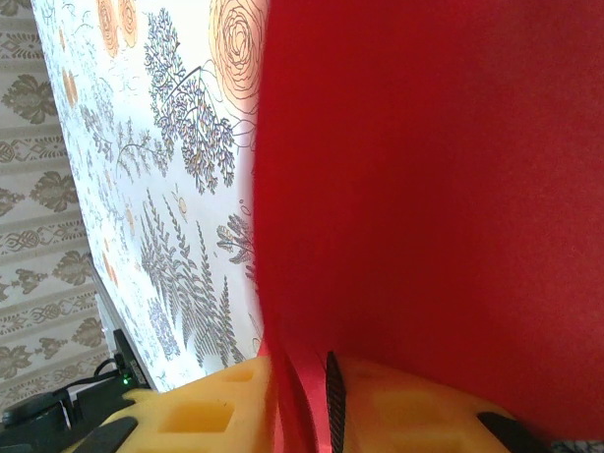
Question: Does the surface at [351, 109] sit beyond the 20 centimetres mark from the camera? (Y/N)
Answer: N

Question: depth check: the surface at [219, 84] vs the surface at [332, 187], which is farther
Answer: The surface at [219, 84]

Question: From the camera, how far is the surface at [97, 320]? A rough figure will do.
Answer: 73 centimetres

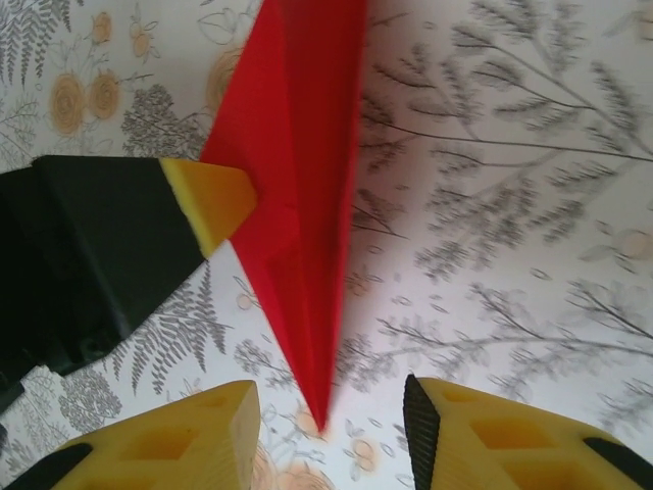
Question: Does the surface at [306, 91] sit beyond the 6.9 centimetres mark from the camera? (Y/N)
Answer: Y

Question: depth check: the surface at [534, 160] vs the surface at [208, 111], which is farther
Answer: The surface at [208, 111]

Question: From the camera, how far is the surface at [244, 402]? A rough figure will do.
Answer: 8 centimetres

